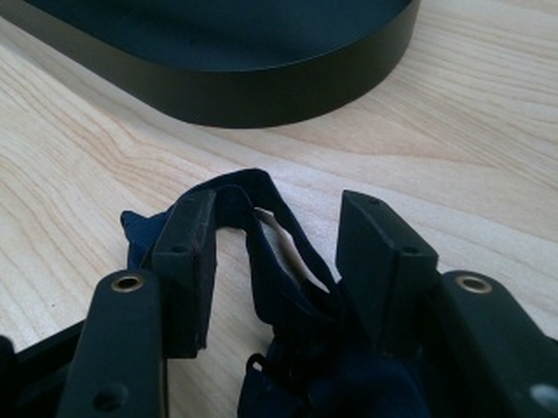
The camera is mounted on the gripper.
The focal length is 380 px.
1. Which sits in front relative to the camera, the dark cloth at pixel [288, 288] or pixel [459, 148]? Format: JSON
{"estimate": "dark cloth at pixel [288, 288]"}
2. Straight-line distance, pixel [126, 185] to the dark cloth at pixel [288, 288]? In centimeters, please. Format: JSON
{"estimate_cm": 8.5}
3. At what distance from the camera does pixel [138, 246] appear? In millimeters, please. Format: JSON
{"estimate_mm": 111}
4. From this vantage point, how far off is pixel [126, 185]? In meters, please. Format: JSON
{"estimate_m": 0.147}
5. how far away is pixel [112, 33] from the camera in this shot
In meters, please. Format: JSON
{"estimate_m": 0.199}
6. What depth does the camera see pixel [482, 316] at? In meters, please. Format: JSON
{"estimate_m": 0.063}
